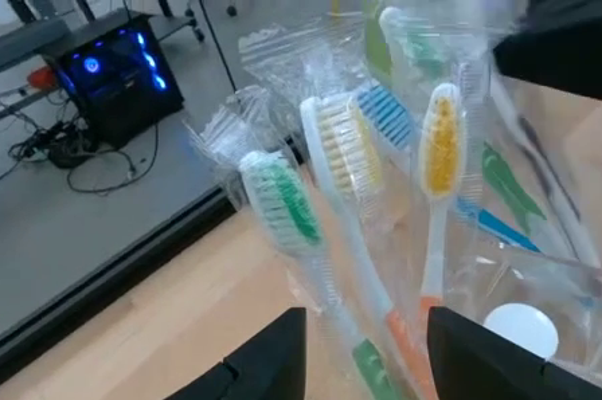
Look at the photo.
### To aim at the toothbrush near column 346, row 161, where should the TCP go, across and up or down?
a) 0.4 centimeters to the left, 3.6 centimeters down
b) 0.4 centimeters to the left, 3.6 centimeters up
b) 0.4 centimeters to the left, 3.6 centimeters up

### what is distance of the toothbrush near column 346, row 161 to the camera
a) 17.8 centimeters
b) 12.3 centimeters
c) 25.8 centimeters
d) 37.5 centimeters
b) 12.3 centimeters

